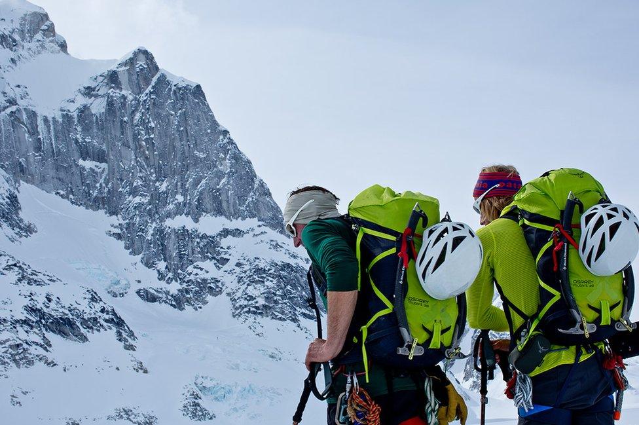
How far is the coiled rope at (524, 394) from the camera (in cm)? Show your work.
Opposite edges: (522, 373), (524, 411)
Real size ≈ 25.3 cm
Apparent size = √((524 − 522)² + (411 − 373)²) = 38 px
Focal length ≈ 620 px
Depth = focal length × real size ÷ apparent size = 620 × 25.3 ÷ 38 = 412.8 cm
